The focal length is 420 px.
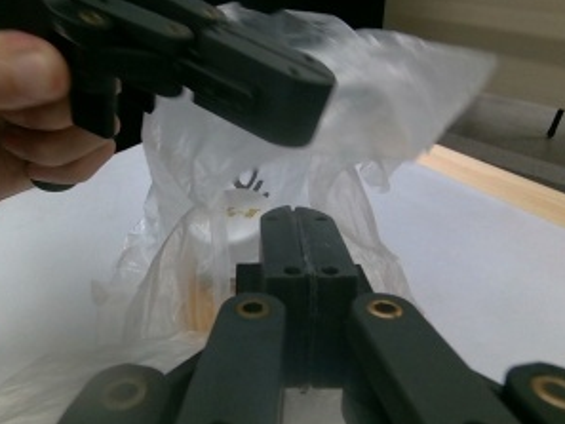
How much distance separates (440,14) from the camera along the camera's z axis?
1477 millimetres

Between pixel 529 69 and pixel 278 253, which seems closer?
pixel 278 253

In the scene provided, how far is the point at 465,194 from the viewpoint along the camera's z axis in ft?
1.263

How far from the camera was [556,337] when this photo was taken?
27.0 centimetres

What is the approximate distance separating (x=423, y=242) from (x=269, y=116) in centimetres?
25.3

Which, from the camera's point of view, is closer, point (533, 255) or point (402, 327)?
point (402, 327)

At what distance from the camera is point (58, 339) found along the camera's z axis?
0.311 m

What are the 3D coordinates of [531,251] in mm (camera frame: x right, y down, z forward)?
(189, 31, 326)

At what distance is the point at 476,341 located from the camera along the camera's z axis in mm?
274

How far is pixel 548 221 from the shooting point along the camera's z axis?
349 millimetres

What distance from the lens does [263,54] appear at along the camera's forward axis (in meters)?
0.128

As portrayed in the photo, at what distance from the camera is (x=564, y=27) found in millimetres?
1264

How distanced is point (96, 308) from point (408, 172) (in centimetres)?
31.7

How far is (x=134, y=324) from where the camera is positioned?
30.3cm

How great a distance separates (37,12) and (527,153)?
1789 mm

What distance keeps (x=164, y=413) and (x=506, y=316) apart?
29.0 cm

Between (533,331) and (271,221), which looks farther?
(533,331)

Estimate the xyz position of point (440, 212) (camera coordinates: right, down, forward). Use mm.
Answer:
(138, 0, 371)

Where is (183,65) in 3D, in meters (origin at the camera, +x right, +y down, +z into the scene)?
(-0.031, -0.046, 0.128)

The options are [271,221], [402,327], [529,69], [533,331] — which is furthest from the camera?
[529,69]

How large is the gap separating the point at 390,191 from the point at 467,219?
73 mm

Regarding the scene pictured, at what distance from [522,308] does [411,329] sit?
0.882ft

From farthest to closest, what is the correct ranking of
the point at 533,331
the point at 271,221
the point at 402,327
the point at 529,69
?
the point at 529,69 > the point at 533,331 > the point at 271,221 > the point at 402,327
